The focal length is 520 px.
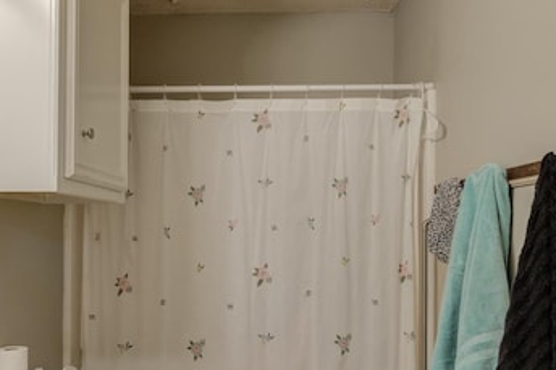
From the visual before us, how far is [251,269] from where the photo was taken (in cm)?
201

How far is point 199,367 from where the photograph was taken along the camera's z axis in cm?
199

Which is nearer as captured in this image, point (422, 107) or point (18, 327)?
point (18, 327)

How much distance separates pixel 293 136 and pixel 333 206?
1.03 ft

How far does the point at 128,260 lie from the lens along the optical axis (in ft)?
6.66

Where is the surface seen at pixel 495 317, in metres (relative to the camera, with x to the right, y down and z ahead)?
(0.51, 0.31, 1.20)

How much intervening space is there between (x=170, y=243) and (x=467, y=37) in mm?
1280

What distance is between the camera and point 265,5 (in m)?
2.66

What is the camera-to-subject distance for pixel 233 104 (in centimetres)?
207

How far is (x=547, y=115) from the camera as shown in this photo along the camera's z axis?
1.18 m

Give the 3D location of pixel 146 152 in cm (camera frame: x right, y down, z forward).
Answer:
(-52, -12, 206)

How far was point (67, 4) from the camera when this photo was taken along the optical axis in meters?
1.36

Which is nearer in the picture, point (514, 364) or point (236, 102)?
point (514, 364)

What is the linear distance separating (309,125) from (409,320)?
85 cm

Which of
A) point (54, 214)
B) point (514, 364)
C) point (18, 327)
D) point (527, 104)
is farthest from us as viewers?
point (54, 214)

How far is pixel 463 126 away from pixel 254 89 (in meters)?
0.81

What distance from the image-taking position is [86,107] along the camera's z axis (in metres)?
1.46

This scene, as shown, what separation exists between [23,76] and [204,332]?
1.15 m

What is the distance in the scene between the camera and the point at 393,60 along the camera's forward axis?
270 cm

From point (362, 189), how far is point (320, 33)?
106 centimetres

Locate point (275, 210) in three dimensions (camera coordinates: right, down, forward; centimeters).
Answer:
(-1, 11, 203)

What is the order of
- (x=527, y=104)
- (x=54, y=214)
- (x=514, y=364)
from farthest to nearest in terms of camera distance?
1. (x=54, y=214)
2. (x=527, y=104)
3. (x=514, y=364)

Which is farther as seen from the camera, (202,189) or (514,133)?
(202,189)
